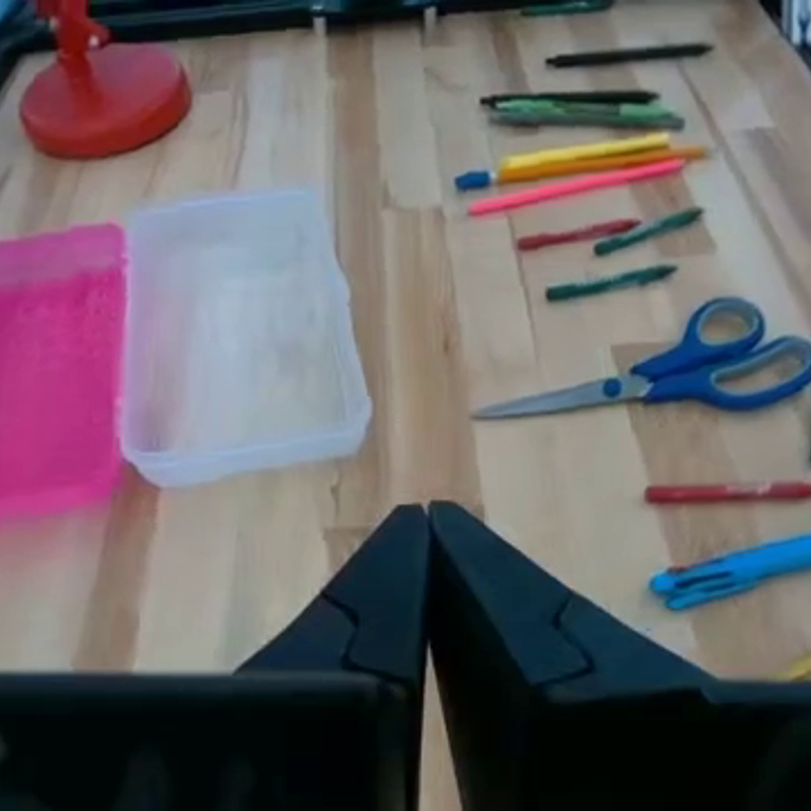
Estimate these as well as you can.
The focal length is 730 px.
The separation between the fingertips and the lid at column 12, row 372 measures 42.3 cm.
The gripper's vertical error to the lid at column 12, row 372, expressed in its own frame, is 7.8 cm down.
